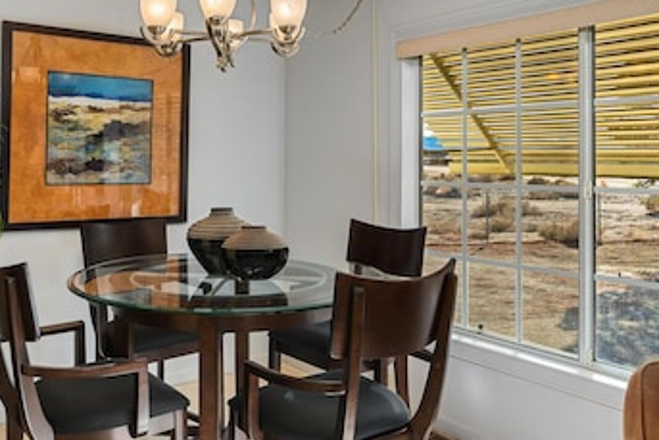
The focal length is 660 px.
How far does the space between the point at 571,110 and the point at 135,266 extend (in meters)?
2.06

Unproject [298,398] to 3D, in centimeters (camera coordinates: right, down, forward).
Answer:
(-10, 57, 208)

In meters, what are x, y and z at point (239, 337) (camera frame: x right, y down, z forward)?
(-0.33, 0.43, 2.34)

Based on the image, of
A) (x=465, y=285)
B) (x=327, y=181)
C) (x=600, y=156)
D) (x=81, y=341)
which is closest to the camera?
(x=81, y=341)

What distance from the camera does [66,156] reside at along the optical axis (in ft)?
11.5

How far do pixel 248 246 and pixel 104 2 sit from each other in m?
2.10

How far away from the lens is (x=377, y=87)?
3.89m

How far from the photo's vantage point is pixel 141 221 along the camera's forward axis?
11.1 feet

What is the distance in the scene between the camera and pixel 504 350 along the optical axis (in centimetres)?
327

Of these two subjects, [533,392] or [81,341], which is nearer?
[81,341]

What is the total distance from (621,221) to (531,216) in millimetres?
414

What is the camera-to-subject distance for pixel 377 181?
3881 mm

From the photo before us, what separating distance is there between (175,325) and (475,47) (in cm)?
219

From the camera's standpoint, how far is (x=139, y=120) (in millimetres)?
3794

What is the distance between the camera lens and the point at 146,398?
1.93 meters

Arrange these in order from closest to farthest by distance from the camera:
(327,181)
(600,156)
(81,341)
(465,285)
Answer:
(81,341), (600,156), (465,285), (327,181)

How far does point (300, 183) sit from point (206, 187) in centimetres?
64

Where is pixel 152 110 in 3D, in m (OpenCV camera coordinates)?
(-1.06, -0.65, 3.86)

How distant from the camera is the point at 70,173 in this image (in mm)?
3514

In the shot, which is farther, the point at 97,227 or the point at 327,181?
the point at 327,181

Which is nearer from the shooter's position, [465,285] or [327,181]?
[465,285]

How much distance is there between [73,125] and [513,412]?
8.87 ft

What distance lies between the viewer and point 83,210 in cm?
358
